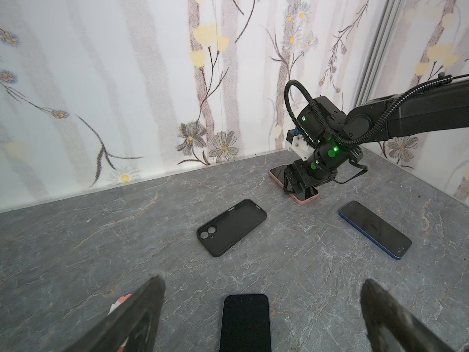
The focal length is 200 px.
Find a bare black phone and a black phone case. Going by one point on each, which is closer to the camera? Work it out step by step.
Bare black phone: at (244, 328), depth ~ 28.0 cm
Black phone case: at (241, 219), depth ~ 44.3 cm
Comparison: 28.0 < 44.3
Closer: bare black phone
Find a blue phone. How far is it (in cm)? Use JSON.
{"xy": [385, 236], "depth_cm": 42.7}
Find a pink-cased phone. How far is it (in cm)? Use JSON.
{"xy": [299, 202], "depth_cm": 49.7}
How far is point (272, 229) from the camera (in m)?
0.430
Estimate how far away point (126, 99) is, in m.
0.462
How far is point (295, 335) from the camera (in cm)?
28.4
